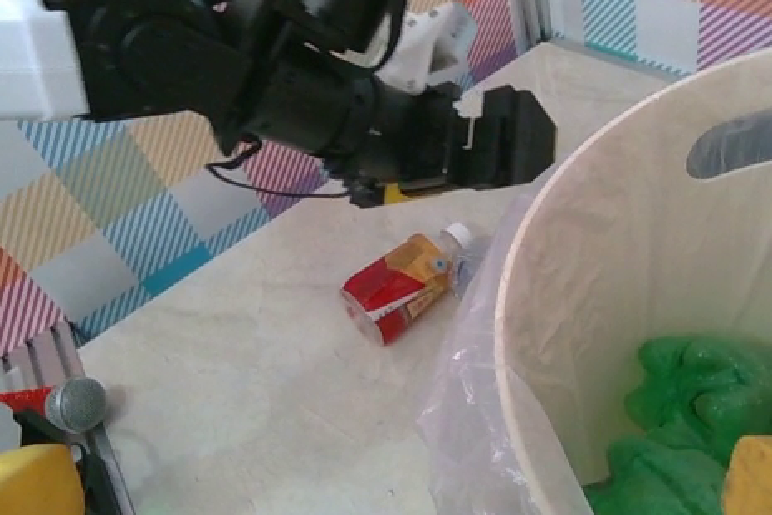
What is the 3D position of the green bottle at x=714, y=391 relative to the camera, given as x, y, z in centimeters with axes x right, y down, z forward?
[14.3, 7.0, 28.6]
